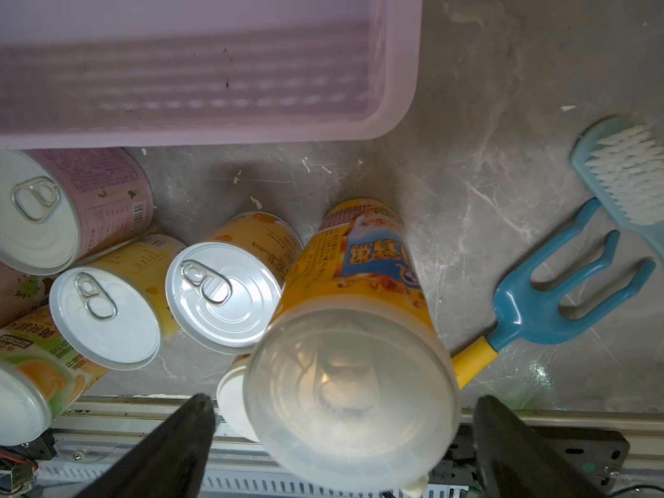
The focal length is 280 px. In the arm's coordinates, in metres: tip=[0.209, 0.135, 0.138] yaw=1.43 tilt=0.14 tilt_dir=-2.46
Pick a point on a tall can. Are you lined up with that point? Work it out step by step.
Tall can: at (355, 387)
Spot straight below the gripper: (340, 409)
Offset right in the image ≈ 0.005 m
Offset up in the image ≈ 0.019 m
Image right, in the arm's axes = (cos(yaw), sin(yaw)) = (cos(1.43), sin(1.43)) = (0.140, 0.990)
Image up, in the arm's axes = (-sin(yaw), cos(yaw)) = (-0.990, 0.140)
Move = offset right × image right + offset up × image up = 0.005 × (0.140, 0.990) + 0.019 × (-0.990, 0.140) = (-0.018, 0.008) m
Goal = tip + move = (0.209, 0.135) + (-0.018, 0.008) = (0.191, 0.143) m
Distance to move = √((-0.018)² + 0.008²) = 0.01970 m
Lined up (within 0.02 m)? 0.01970 < 0.02, so yes
